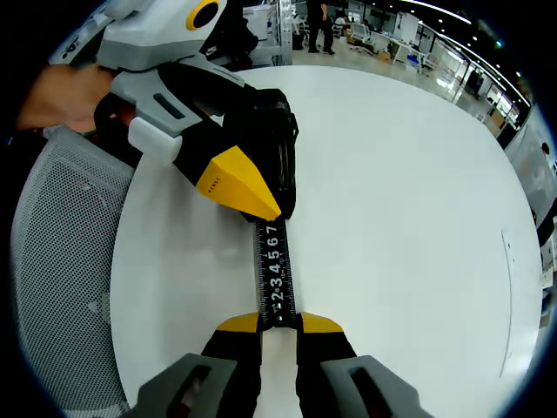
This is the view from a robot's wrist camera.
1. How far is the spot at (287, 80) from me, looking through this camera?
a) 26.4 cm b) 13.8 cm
a
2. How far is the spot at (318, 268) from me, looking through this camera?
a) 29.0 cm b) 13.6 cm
b
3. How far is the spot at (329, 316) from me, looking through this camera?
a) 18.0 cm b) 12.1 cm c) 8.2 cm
b
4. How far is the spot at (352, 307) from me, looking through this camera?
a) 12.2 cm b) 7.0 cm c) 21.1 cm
a
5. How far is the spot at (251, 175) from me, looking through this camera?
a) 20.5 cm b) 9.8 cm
b
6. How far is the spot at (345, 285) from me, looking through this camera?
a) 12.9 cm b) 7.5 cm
a
